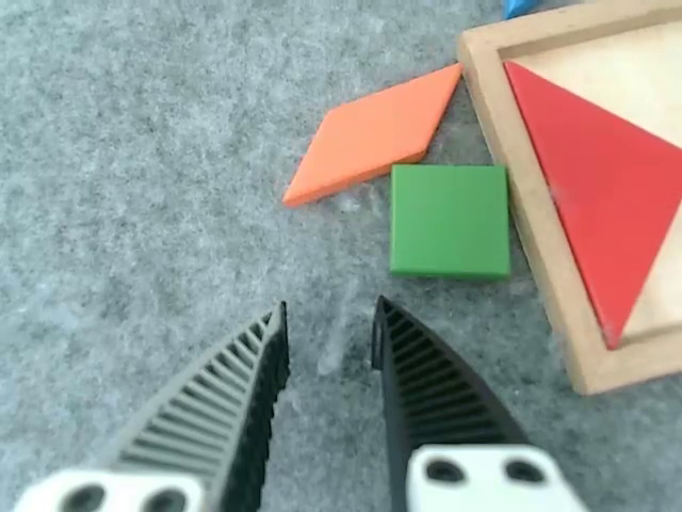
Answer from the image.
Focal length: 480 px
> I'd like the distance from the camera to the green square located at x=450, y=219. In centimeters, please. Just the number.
14.6
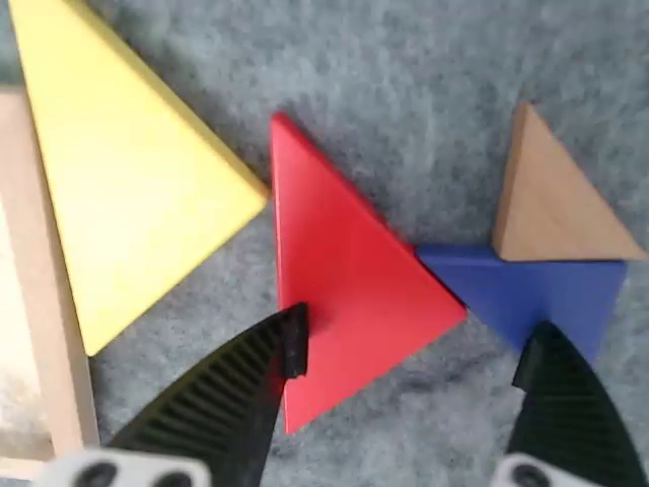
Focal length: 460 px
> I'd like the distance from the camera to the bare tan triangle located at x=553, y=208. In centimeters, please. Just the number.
10.2
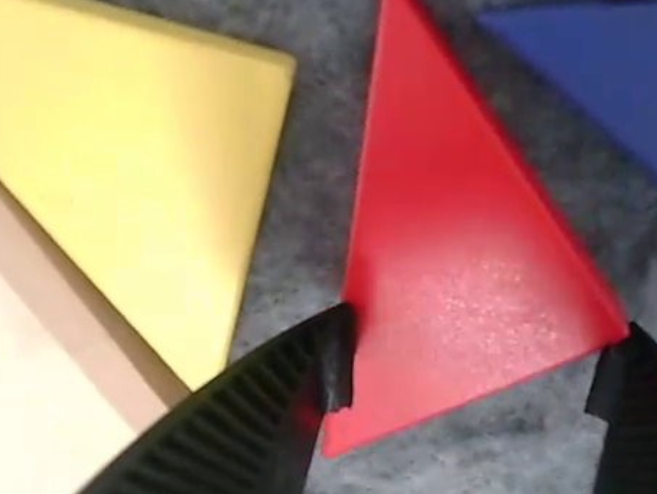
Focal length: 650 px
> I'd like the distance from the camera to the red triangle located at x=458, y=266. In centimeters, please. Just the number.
10.6
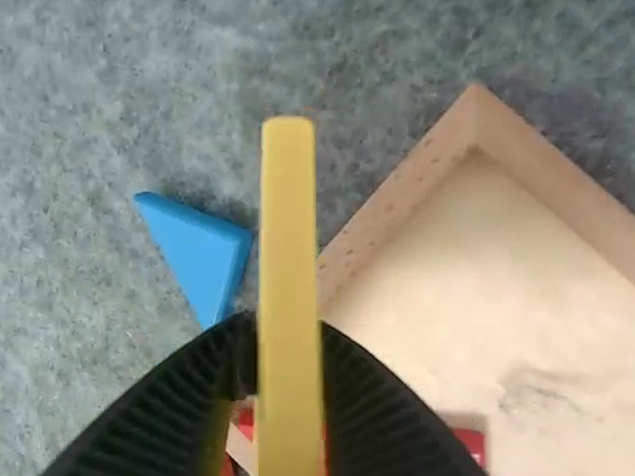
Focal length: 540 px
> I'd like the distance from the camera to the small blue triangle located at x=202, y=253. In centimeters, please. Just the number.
14.9
